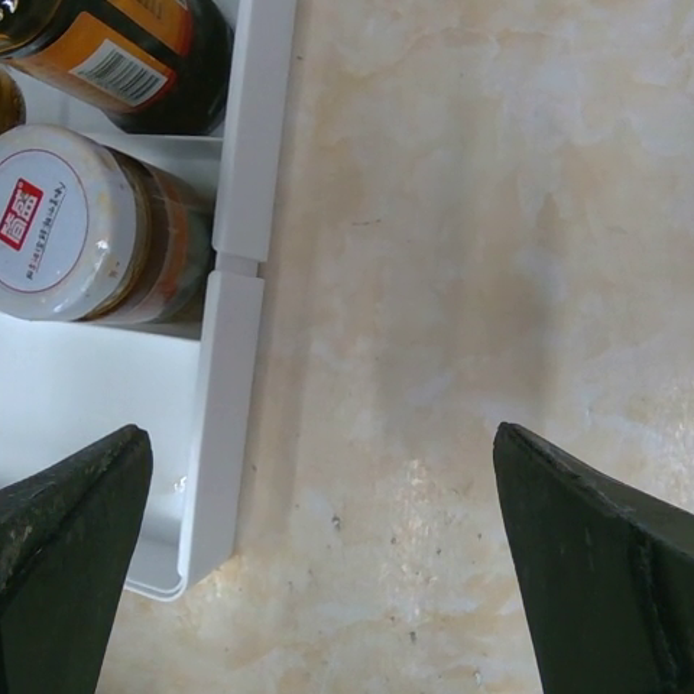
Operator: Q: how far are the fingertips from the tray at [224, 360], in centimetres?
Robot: approx. 11.2 centimetres
